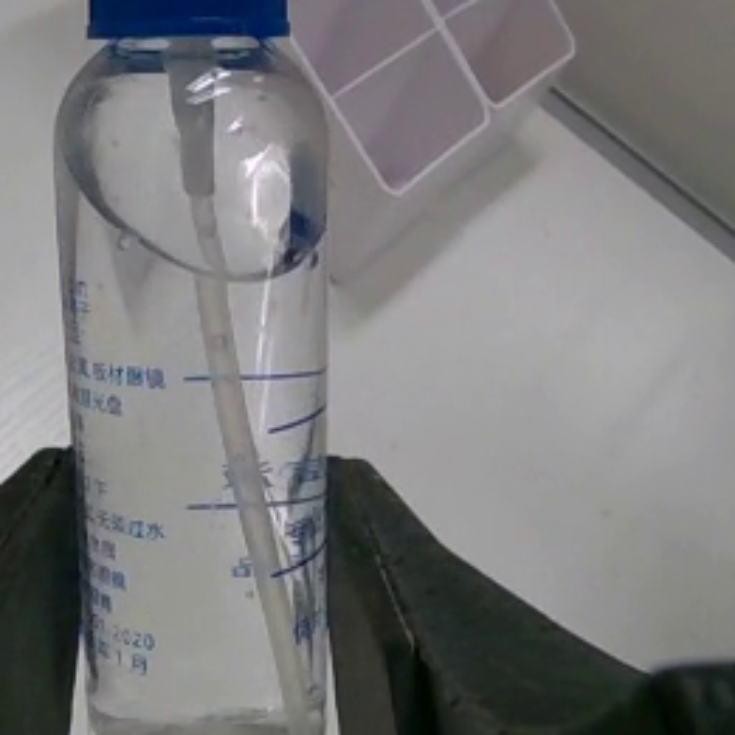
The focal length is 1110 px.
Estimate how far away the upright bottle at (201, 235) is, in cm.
12.4
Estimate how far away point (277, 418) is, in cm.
12.2
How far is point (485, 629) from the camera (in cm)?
8.6
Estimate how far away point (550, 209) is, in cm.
63.2
